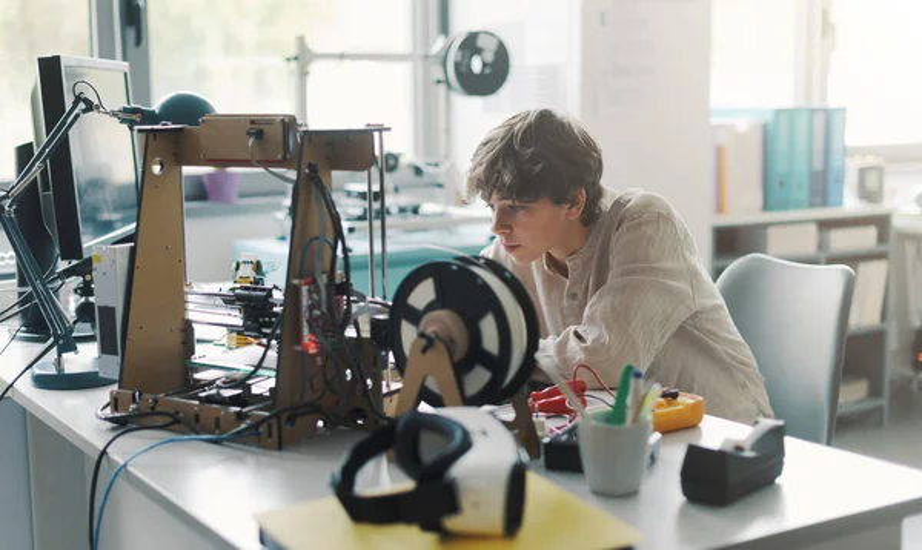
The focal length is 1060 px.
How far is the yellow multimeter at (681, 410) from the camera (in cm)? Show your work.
Opposite edges: (652, 412), (705, 412)
Physical span ~ 7.1 cm
Span in pixels = 705 - 652 = 53 px
Depth = focal length * physical span / span in pixels = 1060 * 7.1 / 53 = 142.0 cm
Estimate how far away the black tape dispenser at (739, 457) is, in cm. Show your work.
Opposite edges: (680, 483), (784, 449)
Physical span ~ 12.0 cm
Span in pixels = sqrt((784 - 680)**2 + (483 - 449)**2) = 109 px
Depth = focal length * physical span / span in pixels = 1060 * 12.0 / 109 = 116.7 cm
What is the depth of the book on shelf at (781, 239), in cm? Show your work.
Opposite edges: (735, 243), (817, 238)
Physical span ~ 29.1 cm
Span in pixels = sqrt((817 - 735)**2 + (243 - 238)**2) = 82 px
Depth = focal length * physical span / span in pixels = 1060 * 29.1 / 82 = 376.2 cm
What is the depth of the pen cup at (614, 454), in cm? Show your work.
Opposite edges: (604, 411), (604, 496)
Physical span ~ 9.3 cm
Span in pixels = 496 - 411 = 85 px
Depth = focal length * physical span / span in pixels = 1060 * 9.3 / 85 = 116.0 cm
